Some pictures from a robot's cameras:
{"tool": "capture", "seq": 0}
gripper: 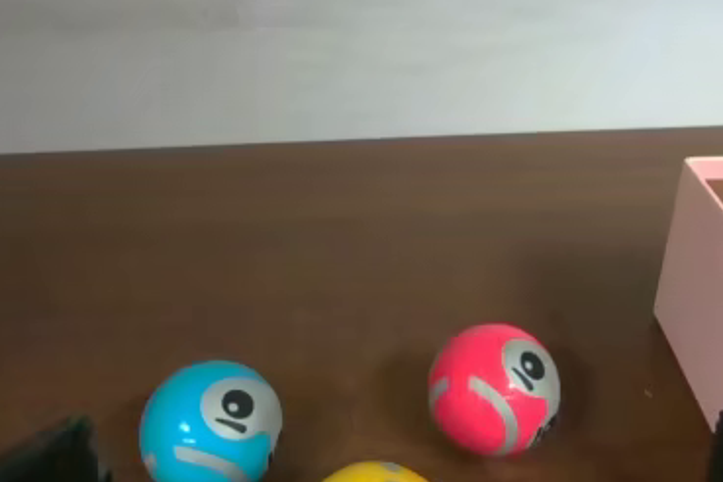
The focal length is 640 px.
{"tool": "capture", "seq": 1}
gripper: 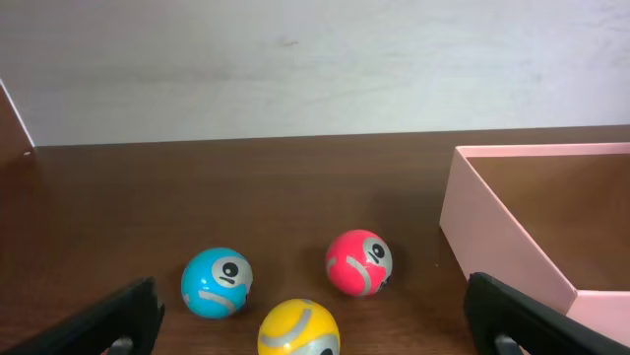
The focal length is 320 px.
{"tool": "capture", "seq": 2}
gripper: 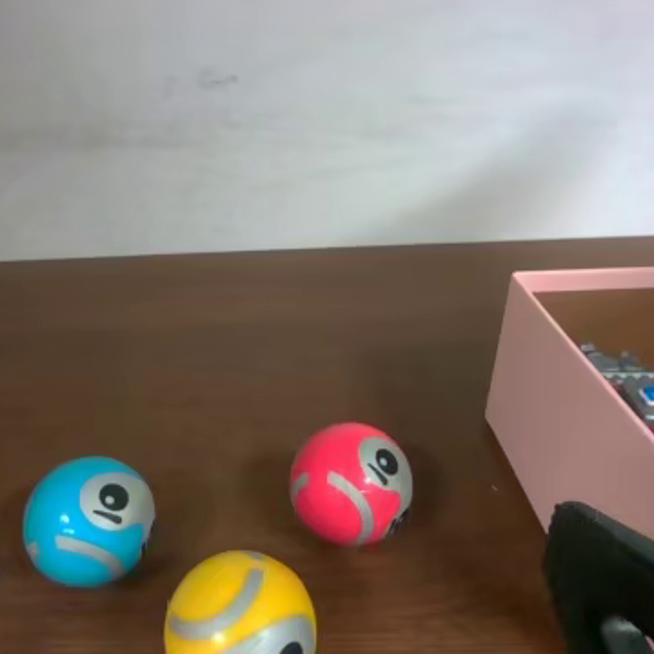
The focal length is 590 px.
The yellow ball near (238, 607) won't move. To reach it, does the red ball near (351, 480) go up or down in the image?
down
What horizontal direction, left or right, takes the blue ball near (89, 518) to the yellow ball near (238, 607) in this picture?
right
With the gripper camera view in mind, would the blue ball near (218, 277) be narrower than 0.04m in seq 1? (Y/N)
N
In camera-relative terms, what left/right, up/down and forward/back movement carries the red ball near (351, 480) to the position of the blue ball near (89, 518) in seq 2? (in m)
left: 0.114m, down: 0.012m, back: 0.017m
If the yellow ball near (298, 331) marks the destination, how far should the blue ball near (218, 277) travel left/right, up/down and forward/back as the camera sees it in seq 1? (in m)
right: 0.066m, down: 0.022m, back: 0.043m
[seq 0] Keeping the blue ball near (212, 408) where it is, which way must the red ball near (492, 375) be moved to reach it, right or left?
left
